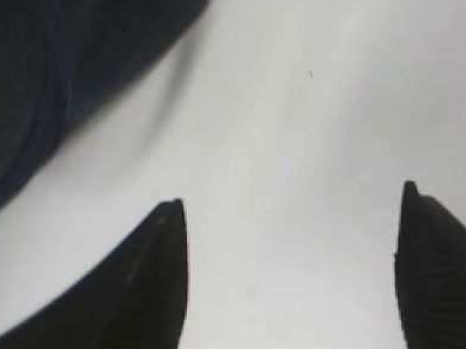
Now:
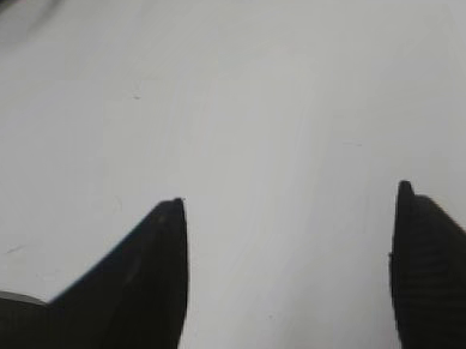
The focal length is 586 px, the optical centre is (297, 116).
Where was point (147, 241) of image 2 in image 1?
on the gripper
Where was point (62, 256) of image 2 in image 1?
out of view
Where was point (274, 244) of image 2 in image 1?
out of view
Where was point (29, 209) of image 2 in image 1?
out of view
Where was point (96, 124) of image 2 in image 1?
[205, 319]
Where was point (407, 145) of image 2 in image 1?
out of view
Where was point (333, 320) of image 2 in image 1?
out of view
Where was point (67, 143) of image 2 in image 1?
hidden
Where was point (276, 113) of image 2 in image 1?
out of view
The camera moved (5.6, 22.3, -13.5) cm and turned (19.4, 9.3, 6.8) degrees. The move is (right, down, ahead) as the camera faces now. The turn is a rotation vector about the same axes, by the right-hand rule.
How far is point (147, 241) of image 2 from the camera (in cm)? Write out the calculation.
In image 1: it moves with the camera, so can't triangulate
Depth ≈ 9.7 cm
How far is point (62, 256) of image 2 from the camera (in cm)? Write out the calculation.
In image 1: out of view, so can't triangulate
Depth ≈ 35.1 cm
